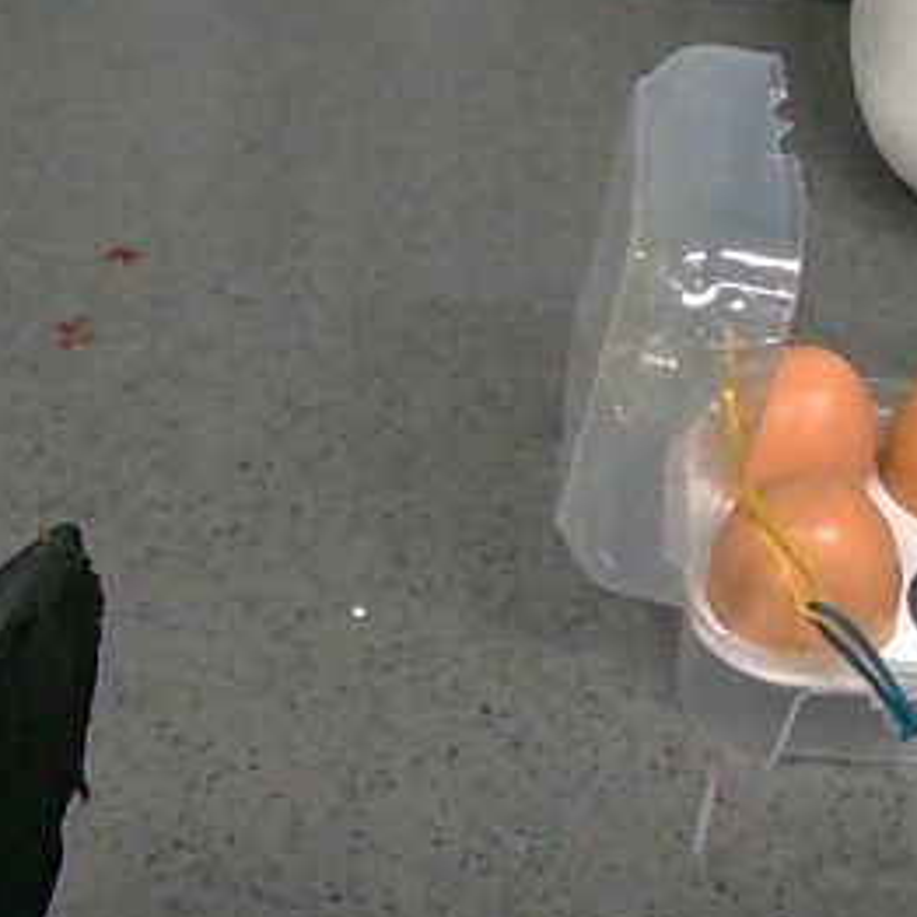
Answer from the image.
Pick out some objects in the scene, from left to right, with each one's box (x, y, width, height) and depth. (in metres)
- brown egg: [707, 472, 196, 179], 0.294 m
- brown egg: [746, 346, 132, 140], 0.331 m

